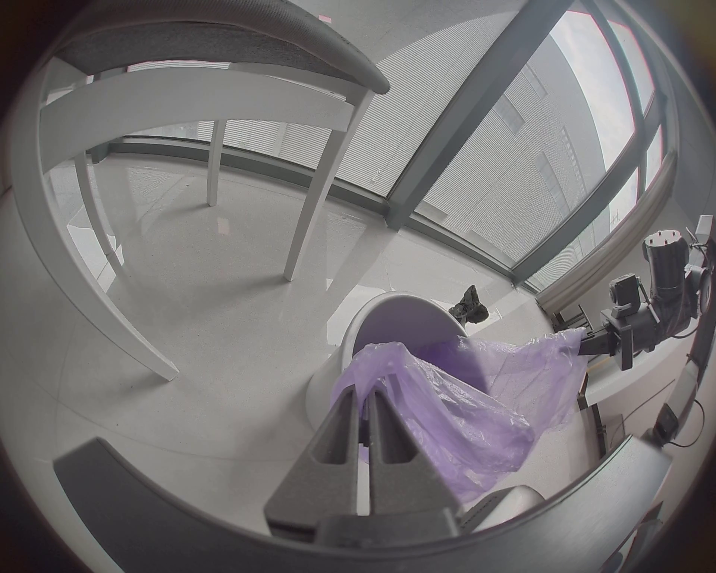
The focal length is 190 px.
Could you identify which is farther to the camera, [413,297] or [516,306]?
[516,306]

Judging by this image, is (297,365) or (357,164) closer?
(297,365)

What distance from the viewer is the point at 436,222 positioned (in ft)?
3.456

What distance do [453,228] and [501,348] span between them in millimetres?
1067

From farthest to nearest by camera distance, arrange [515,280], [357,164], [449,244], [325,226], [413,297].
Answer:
[515,280] > [449,244] > [357,164] > [325,226] > [413,297]

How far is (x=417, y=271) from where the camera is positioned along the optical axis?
0.775 m

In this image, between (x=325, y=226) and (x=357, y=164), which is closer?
(x=325, y=226)

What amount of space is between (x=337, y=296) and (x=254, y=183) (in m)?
0.562

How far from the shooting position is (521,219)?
103.3 cm

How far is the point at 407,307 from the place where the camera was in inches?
10.63

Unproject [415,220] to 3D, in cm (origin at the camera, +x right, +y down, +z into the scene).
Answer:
(29.7, -35.3, 95.4)

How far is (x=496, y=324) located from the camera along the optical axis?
2.857ft

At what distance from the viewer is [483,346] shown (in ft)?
0.743

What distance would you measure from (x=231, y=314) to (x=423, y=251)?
83.7 cm

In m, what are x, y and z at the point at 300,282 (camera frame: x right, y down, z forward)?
(-0.149, -0.013, 0.483)

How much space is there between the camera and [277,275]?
1.513 feet

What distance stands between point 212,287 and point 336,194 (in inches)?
25.69

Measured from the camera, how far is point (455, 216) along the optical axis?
1031mm

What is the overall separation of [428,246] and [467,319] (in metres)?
0.515

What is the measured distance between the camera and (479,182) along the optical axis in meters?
0.850

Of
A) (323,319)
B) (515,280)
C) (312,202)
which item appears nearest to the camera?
(312,202)

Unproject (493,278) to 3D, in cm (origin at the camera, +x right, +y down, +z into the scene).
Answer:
(98.8, -6.6, 123.6)

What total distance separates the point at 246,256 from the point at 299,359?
29.2 centimetres
